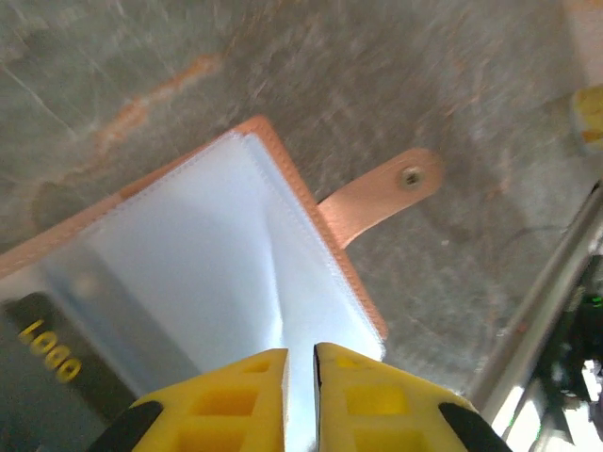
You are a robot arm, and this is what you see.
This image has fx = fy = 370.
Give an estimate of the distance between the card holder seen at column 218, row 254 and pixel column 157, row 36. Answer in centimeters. 7.3 centimeters
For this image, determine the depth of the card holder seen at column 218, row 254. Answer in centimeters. 11.3 centimeters
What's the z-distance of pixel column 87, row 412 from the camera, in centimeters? 8.5 centimeters
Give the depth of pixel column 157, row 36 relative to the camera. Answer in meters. 0.119 meters
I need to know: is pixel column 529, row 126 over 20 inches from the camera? no
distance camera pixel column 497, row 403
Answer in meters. 0.217 meters
